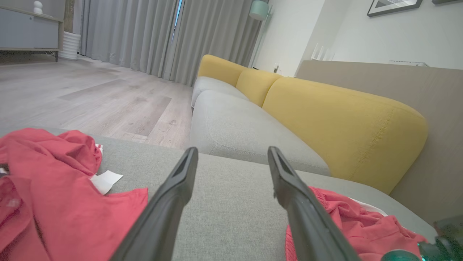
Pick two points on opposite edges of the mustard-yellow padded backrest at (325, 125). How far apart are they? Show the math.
True size ≈ 109.4 cm
Endpoints: (263, 106), (417, 155)
Size in the image = √((417 − 263)² + (155 − 106)²) = 162 px
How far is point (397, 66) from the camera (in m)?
0.917
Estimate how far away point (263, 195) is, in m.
0.326
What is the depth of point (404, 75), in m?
0.876
